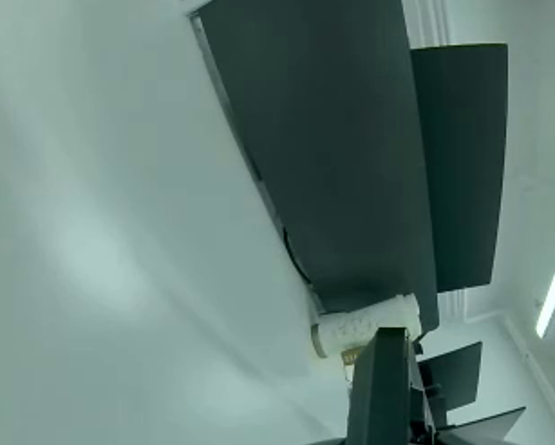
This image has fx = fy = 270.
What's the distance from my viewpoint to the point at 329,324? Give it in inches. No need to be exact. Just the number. 18
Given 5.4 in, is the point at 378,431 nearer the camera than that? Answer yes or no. yes
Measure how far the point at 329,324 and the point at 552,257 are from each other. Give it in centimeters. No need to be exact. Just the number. 408
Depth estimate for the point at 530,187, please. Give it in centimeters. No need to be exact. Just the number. 271
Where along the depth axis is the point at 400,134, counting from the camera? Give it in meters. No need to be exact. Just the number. 0.37
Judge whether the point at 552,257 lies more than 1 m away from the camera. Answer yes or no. yes
